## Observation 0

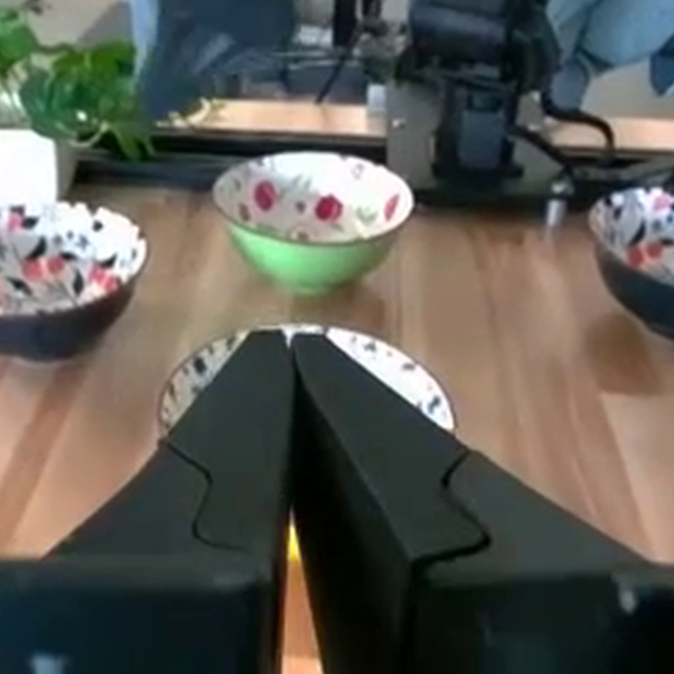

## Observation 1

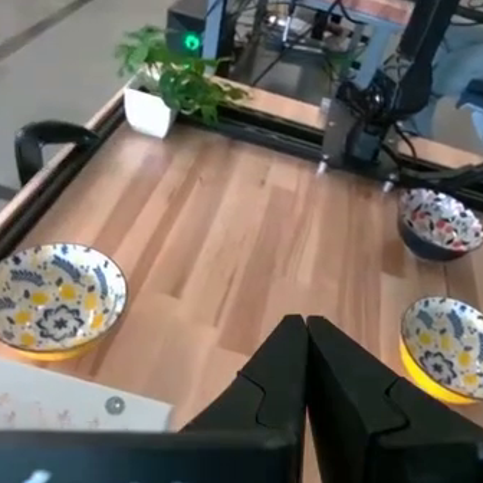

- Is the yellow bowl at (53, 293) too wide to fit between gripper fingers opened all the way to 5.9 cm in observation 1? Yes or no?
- yes
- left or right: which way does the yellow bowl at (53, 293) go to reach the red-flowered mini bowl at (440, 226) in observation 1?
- right
